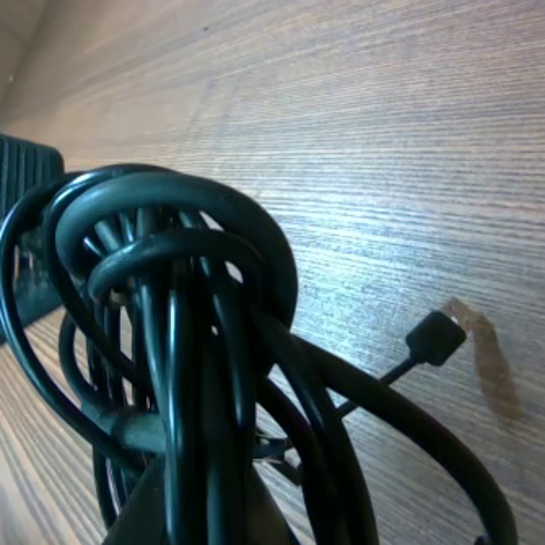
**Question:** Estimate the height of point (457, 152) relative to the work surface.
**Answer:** 0.0 centimetres

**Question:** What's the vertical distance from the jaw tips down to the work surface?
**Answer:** 12.0 centimetres

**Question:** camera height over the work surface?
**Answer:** 19.0 centimetres

